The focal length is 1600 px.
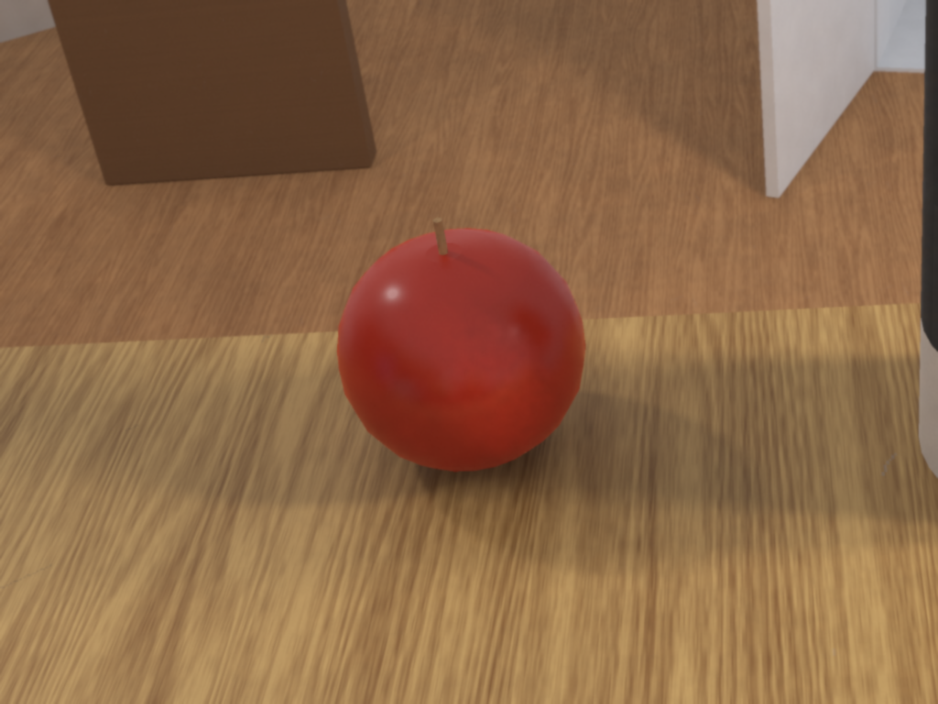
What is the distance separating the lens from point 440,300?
0.416 metres

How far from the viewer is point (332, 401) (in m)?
0.491

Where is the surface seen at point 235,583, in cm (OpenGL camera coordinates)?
(-6.3, -6.2, -42.9)

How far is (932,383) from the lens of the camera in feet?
1.340

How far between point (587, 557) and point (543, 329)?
0.061 meters

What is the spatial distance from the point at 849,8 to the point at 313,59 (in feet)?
2.015

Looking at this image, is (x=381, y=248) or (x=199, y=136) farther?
(x=199, y=136)

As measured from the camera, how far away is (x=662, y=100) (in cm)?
195.6

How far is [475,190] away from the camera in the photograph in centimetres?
184.1

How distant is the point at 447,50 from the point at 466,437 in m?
1.801

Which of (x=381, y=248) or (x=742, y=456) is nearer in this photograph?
(x=742, y=456)

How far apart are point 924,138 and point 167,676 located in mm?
229

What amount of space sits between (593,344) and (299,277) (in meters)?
1.268

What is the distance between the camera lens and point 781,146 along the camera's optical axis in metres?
1.701

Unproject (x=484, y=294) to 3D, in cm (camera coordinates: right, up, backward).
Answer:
(0.4, 1.5, -41.7)

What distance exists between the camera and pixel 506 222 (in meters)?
1.771

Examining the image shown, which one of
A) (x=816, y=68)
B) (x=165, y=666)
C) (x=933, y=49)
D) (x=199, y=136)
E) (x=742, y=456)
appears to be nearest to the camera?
(x=933, y=49)

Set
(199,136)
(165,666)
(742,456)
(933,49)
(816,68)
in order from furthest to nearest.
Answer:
(199,136) → (816,68) → (742,456) → (165,666) → (933,49)

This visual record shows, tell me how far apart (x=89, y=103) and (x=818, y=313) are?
61.44 inches

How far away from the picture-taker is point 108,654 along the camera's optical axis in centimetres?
41.3

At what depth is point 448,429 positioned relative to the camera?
0.420 metres

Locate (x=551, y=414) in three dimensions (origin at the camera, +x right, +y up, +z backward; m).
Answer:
(0.022, -0.017, -0.430)

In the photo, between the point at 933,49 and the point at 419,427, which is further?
the point at 419,427
